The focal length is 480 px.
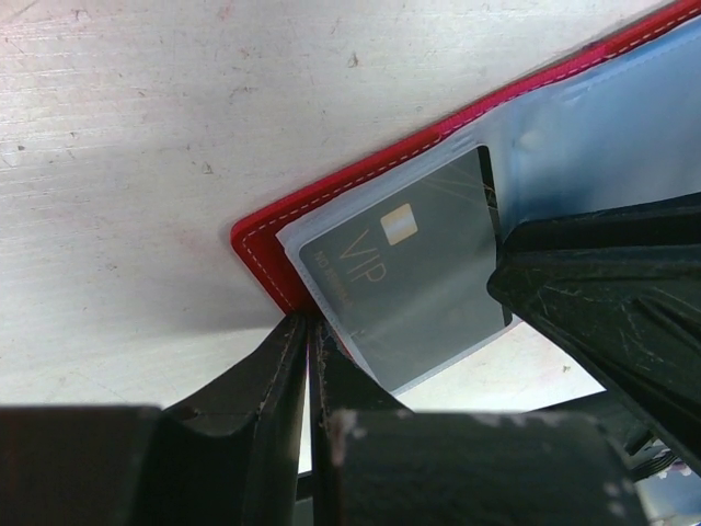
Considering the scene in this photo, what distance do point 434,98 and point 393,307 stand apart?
0.211 ft

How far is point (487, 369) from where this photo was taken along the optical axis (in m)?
0.216

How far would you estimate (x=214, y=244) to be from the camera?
0.399 feet

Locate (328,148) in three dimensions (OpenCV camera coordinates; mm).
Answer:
(-5, -27, 114)

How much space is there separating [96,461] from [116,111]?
0.082 metres

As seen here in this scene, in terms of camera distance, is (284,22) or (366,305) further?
(366,305)

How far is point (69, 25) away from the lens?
80 mm

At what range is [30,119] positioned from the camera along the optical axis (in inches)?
3.45

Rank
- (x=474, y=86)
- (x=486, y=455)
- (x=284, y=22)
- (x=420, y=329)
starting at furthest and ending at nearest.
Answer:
(x=420, y=329)
(x=474, y=86)
(x=284, y=22)
(x=486, y=455)

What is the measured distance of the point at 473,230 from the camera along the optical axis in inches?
5.57

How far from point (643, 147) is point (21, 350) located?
0.187 m

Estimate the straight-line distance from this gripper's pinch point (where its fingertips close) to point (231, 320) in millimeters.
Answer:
23

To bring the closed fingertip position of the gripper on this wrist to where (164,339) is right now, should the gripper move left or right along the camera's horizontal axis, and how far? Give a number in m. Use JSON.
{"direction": "left", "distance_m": 0.042}

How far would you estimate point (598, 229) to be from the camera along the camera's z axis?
136 mm

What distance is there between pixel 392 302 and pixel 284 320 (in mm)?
35

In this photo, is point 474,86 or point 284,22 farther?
point 474,86

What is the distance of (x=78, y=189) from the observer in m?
0.100

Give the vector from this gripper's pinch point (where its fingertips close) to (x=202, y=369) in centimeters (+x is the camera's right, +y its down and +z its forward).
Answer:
(-3.5, 1.7, 0.5)

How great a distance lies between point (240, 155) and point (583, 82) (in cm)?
8.8

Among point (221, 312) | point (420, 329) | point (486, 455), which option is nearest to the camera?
point (486, 455)

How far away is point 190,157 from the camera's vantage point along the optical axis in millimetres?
104

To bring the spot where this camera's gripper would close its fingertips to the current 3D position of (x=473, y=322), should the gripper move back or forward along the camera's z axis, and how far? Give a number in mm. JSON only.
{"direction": "forward", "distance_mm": 20}

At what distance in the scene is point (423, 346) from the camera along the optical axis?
168 millimetres

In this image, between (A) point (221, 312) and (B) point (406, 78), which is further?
(A) point (221, 312)

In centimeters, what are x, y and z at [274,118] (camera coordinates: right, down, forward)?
(-1.7, -3.2, 10.4)

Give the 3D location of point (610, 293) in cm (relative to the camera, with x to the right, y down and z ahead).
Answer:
(6.4, 0.7, 11.9)

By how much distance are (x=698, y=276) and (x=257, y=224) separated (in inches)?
4.00
